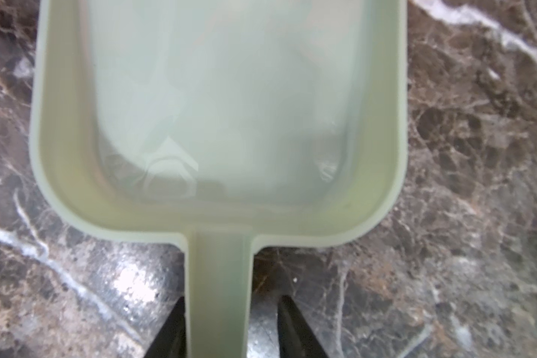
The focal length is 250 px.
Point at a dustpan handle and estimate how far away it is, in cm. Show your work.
Pixel: (217, 267)
Endpoints: (185, 315), (248, 315)
Size in the image = 248 − 185 = 63 px
Physical size ≈ 1.9 cm
Depth = focal length × physical size ÷ size in the image = 250 × 1.9 ÷ 63 = 7.5 cm
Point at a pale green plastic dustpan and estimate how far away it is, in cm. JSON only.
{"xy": [48, 84], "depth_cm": 8.5}
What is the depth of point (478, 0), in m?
0.108
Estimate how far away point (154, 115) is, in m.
0.101
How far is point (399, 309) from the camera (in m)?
0.108
